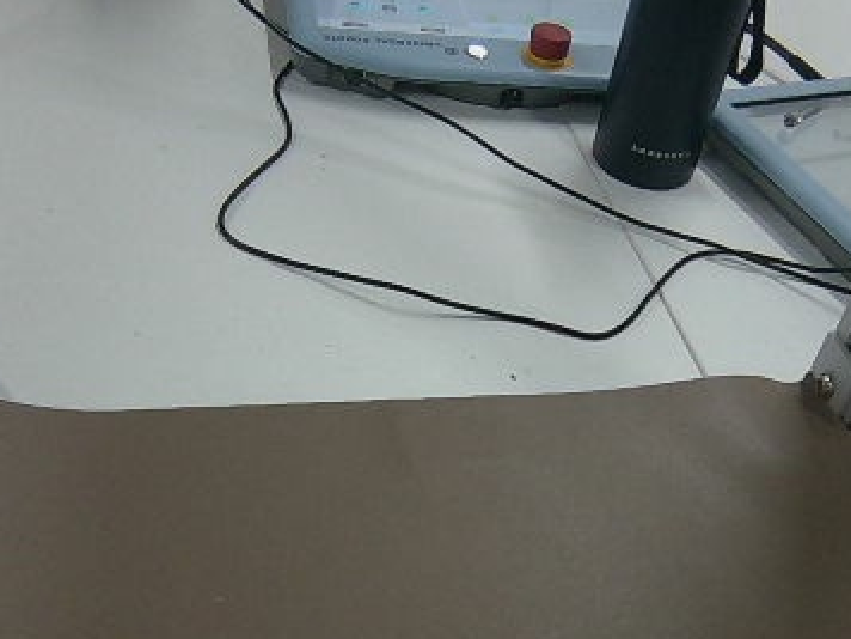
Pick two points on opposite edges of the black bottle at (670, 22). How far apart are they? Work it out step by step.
Physical size ≈ 6.8 cm
Endpoints: (630, 9), (737, 45)
Apparent size = √((737 - 630)² + (45 - 9)²) = 113 px
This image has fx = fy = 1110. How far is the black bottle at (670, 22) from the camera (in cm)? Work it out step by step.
Depth = focal length · physical size / apparent size = 1110 · 6.8 / 113 = 66.8 cm
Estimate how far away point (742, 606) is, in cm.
35.4
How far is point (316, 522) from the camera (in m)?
0.348
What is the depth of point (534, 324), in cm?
61.5
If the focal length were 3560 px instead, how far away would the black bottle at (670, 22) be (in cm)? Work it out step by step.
Depth = focal length · physical size / apparent size = 3560 · 6.8 / 113 = 214.2 cm
